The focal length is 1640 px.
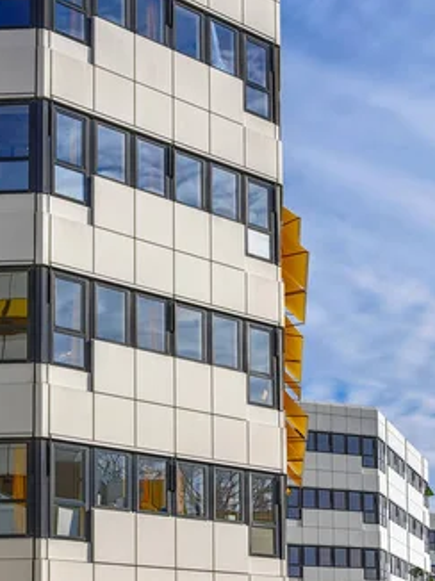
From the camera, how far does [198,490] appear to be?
4021 cm

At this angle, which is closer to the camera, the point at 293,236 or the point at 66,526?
the point at 66,526

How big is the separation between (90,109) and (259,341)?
26.1ft

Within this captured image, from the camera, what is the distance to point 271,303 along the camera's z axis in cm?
4294

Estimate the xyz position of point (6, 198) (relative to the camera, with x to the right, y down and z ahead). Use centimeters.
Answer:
(-479, -208, 3721)

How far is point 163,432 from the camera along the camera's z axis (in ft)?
129

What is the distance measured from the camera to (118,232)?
38.9m

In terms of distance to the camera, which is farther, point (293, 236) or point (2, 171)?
point (293, 236)

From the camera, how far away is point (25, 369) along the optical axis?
119 feet

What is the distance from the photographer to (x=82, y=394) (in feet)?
122

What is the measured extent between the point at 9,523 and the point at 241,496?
7565 mm

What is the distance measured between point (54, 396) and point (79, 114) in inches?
269

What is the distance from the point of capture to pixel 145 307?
39438 millimetres

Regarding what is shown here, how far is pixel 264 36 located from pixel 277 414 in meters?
10.3

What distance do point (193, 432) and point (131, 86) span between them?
8.58 meters

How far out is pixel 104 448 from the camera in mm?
37675

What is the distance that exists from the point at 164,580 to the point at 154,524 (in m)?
1.35

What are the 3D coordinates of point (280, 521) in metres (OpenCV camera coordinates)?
(1.64, 5.99, 42.41)

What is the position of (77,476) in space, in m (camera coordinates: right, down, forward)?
(-3.16, 4.21, 36.94)

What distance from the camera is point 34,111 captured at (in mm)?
37632
